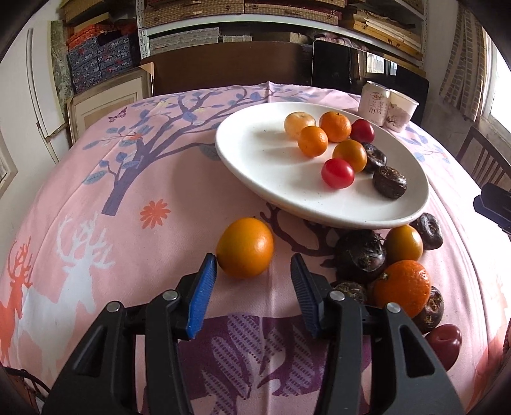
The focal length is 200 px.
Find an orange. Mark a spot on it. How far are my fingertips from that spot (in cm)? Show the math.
Where the fingertips would meet: pixel (252, 261), depth: about 13.1 cm
Orange: pixel (245, 245), depth: about 11.3 cm
Ahead = object depth - fingertip depth = 11.3 - 13.1 = -1.8 cm
Right of the fingertips: about -0.4 cm
Down from the fingertips: about -1.4 cm
Straight-line distance = sqrt(ahead^2 + right^2 + down^2) = sqrt((-1.8)^2 + (-0.4)^2 + (-1.4)^2) = 2.3 cm
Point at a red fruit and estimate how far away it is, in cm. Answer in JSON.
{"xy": [362, 132], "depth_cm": 22.7}
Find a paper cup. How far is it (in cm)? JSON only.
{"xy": [401, 108], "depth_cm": 27.6}
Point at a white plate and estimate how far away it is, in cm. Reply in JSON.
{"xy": [254, 147], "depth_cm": 22.6}
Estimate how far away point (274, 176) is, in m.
0.189
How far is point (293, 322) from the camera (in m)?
0.110
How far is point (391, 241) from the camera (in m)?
0.122
